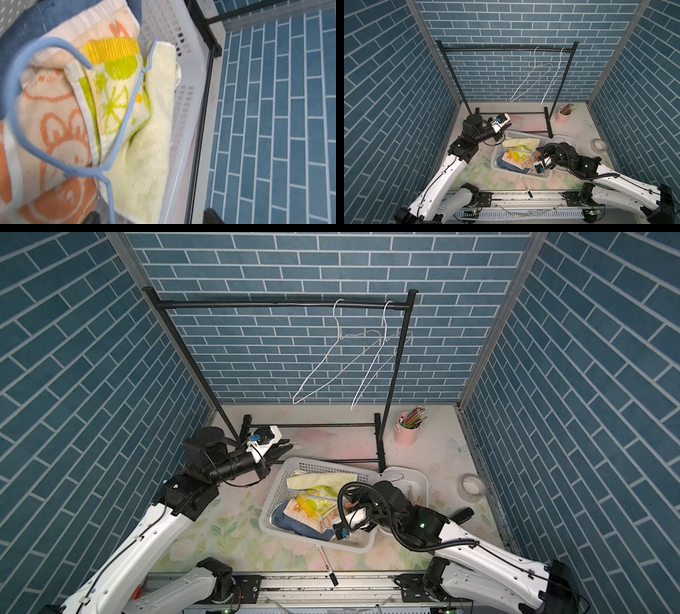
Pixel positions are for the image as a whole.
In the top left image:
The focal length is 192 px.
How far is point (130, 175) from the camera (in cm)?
23.2
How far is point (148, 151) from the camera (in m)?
0.235
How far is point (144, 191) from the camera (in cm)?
23.1
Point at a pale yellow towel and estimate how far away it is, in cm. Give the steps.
Position in the image: (146, 138)
Edge pixels: (126, 217), (165, 41)
Size in the image = √((165 − 126)² + (217 − 41)²) = 180 px
True size ≈ 23.0 cm
Distance = focal length × true size / size in the image = 192 × 23.0 / 180 = 24.5 cm
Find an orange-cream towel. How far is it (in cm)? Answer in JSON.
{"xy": [49, 131], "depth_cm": 15.1}
